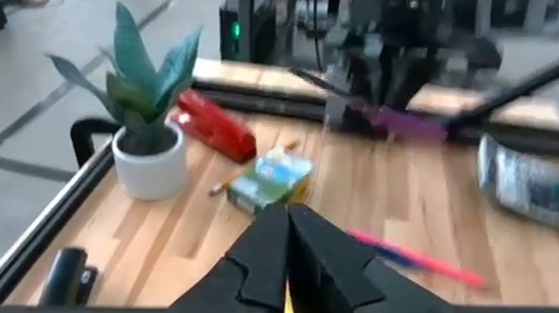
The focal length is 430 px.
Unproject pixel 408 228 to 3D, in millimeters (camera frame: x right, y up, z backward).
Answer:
(171, -96, -578)

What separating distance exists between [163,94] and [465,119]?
0.497 m

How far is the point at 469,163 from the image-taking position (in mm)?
694

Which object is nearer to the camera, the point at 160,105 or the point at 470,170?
the point at 160,105

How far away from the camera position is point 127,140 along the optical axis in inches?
22.94

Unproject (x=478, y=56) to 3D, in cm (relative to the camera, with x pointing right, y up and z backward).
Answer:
(19.5, 9.8, -42.7)

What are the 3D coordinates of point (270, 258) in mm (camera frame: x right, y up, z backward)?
(-2, -17, -73)

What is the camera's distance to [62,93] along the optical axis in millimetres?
2494

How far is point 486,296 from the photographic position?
498 millimetres

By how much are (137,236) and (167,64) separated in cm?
22.9

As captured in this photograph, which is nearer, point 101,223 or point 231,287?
point 231,287

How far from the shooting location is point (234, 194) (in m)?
0.591

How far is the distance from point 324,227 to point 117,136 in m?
0.553

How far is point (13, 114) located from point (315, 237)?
268.1 centimetres

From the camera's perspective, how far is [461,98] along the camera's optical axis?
81.2 centimetres

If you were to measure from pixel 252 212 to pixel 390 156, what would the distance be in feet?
0.844

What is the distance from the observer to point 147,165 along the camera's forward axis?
555 millimetres

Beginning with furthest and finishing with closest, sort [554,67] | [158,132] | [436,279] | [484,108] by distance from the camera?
[484,108] → [554,67] → [158,132] → [436,279]

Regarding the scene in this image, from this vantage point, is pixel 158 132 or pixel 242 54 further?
pixel 242 54

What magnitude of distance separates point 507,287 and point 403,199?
0.552 feet

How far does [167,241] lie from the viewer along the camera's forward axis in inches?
21.18

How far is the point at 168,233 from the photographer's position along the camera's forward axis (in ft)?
1.805

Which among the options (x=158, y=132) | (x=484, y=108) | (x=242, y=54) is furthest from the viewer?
(x=242, y=54)
